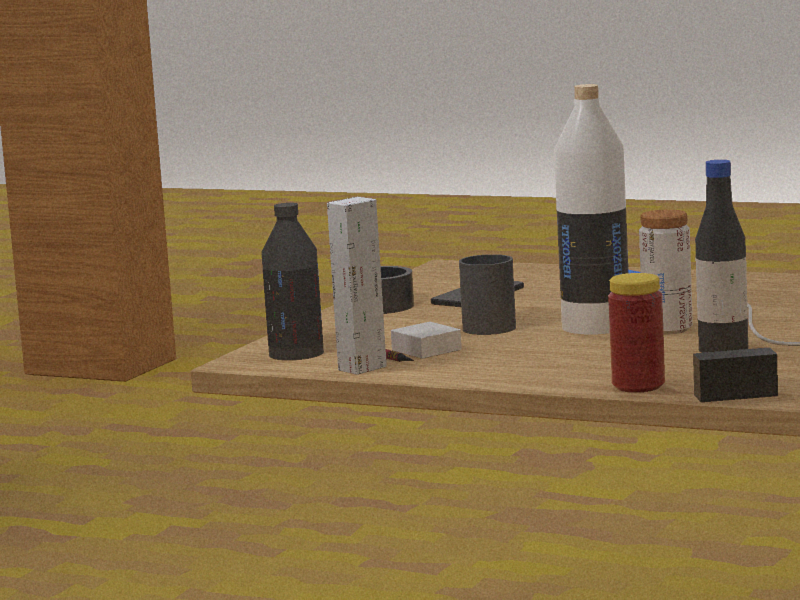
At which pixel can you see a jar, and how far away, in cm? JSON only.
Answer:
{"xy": [636, 332], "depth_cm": 252.2}

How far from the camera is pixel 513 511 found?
438.1cm

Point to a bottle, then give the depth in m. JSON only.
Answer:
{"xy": [589, 214], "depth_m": 2.803}

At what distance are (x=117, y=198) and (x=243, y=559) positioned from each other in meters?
1.581

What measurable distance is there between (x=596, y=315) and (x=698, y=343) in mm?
162

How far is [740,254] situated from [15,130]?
3.240 meters

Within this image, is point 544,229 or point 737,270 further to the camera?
point 544,229

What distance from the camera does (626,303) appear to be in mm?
2518

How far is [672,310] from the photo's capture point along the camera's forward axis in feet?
9.181

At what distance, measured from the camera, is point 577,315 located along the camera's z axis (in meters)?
2.838

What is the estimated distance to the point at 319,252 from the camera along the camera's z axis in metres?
7.133

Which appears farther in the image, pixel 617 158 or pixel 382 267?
pixel 382 267

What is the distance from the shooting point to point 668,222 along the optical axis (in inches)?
109.34

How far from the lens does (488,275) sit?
2851mm

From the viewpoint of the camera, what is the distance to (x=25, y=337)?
5.711 m

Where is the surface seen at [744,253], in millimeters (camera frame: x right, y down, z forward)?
(412, -56, 2678)

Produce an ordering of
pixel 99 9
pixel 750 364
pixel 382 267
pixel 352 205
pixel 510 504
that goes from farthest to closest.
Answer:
1. pixel 99 9
2. pixel 510 504
3. pixel 382 267
4. pixel 352 205
5. pixel 750 364

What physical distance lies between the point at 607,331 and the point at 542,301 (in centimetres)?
22.2

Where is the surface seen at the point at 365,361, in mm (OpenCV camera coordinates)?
(-42, 74, 2708)
